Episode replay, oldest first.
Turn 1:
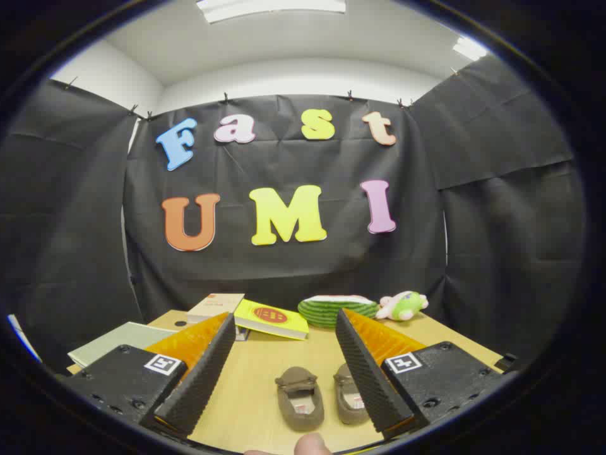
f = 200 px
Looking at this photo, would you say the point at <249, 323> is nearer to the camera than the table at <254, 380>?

No

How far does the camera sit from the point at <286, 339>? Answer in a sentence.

I'd estimate 24.8 inches.

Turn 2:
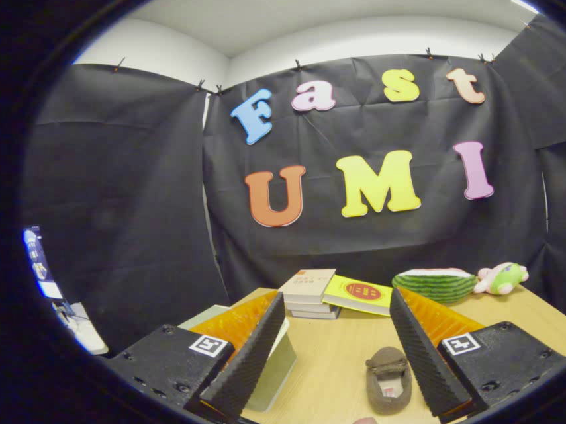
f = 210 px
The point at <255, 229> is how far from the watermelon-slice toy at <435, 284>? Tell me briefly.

33.8 inches

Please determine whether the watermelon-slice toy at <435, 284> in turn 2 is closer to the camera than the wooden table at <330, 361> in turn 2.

No

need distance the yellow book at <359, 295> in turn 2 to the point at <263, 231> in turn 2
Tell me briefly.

Best guess: 23.8 inches.

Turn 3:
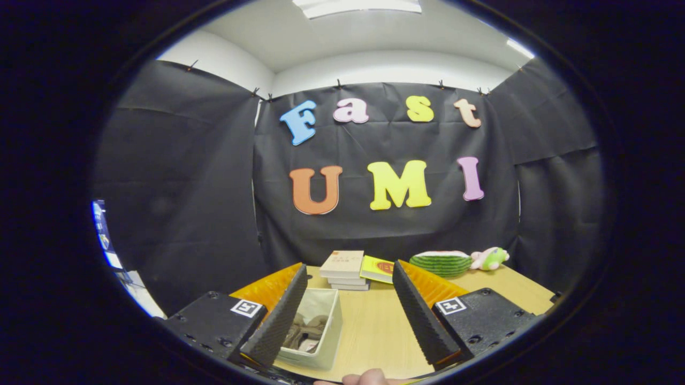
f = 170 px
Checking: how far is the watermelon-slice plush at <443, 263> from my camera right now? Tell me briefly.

About 23.8 inches.

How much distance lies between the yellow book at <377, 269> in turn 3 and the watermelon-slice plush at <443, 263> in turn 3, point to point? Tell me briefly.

Straight line: 11.6 inches.

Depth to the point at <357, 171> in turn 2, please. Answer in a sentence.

It's about 35.3 inches away.

